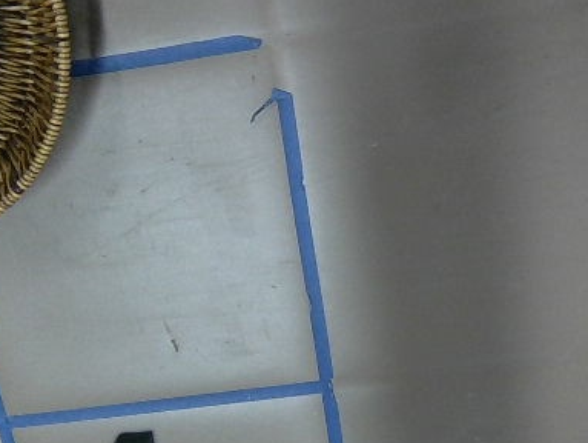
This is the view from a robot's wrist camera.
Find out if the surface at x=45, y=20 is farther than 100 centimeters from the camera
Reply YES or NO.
NO.
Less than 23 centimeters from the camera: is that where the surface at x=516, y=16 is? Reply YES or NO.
NO.
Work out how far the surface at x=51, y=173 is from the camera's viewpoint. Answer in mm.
468 millimeters.
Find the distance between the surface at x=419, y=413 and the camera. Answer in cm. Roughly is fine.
50 centimeters.
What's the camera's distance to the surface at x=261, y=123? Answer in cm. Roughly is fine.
45 centimeters.
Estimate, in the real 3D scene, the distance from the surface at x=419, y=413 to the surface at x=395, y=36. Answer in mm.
259 millimeters.
